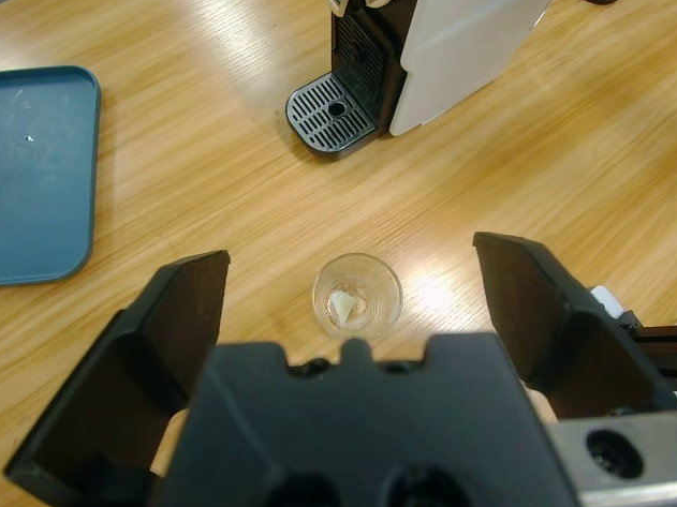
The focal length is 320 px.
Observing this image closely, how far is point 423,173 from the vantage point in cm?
37.5

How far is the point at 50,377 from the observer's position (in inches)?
11.39

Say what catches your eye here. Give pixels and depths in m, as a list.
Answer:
- grate [332,113]: 0.356 m
- tumbler [358,297]: 0.331 m

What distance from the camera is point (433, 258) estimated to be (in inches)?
13.75

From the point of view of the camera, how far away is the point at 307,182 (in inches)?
14.19

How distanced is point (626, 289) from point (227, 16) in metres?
0.576

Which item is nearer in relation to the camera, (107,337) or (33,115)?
(107,337)

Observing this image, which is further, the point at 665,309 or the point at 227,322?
the point at 665,309

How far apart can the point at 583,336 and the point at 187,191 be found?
0.360 metres

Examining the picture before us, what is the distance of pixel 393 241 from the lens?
35.1cm

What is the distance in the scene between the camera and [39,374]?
0.950ft

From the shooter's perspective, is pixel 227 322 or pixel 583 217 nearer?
pixel 227 322

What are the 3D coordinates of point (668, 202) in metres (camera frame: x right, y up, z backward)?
(0.426, 0.067, -0.394)

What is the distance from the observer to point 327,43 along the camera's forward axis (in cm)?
40.9

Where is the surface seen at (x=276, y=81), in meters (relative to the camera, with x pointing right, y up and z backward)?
(-0.072, 0.200, -0.389)

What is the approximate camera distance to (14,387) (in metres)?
0.285

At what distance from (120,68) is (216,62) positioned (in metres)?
0.106

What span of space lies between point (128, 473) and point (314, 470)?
4.4 cm
